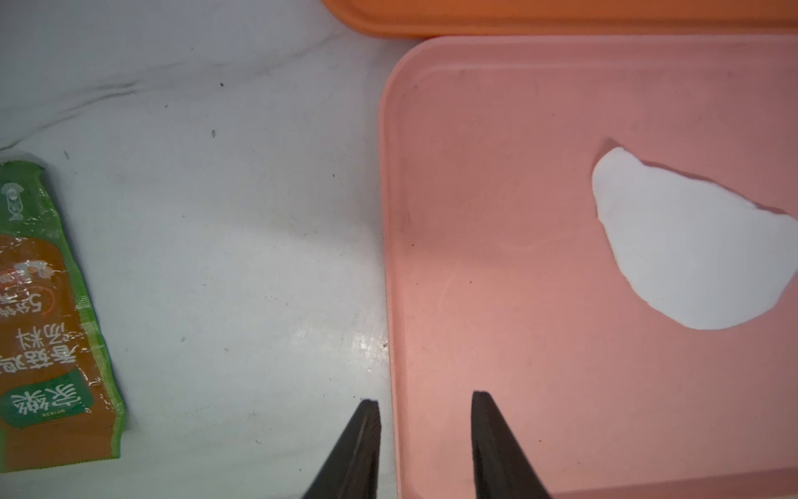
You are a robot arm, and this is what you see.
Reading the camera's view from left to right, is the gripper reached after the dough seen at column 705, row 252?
No
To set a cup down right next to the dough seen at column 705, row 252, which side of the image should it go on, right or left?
Right
